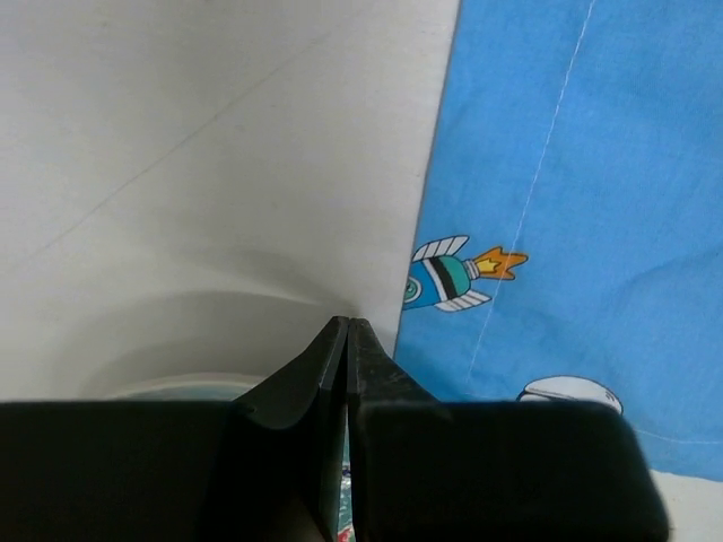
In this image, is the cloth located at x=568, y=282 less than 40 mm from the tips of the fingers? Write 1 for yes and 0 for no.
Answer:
0
